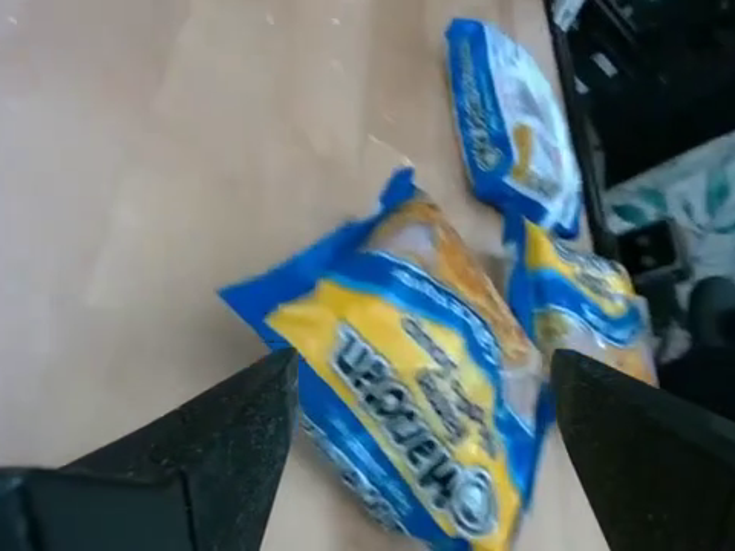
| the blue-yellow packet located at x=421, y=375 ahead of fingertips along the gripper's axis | 2 inches. |
